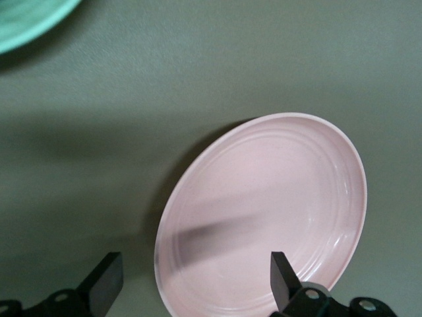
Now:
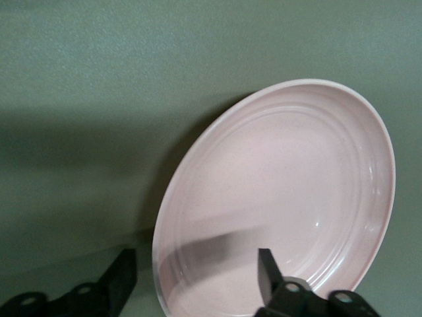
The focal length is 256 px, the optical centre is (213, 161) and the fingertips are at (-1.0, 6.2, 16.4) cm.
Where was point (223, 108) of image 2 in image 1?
[223, 131]
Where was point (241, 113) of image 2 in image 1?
[239, 134]
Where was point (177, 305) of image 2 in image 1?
[173, 287]
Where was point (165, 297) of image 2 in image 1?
[162, 280]
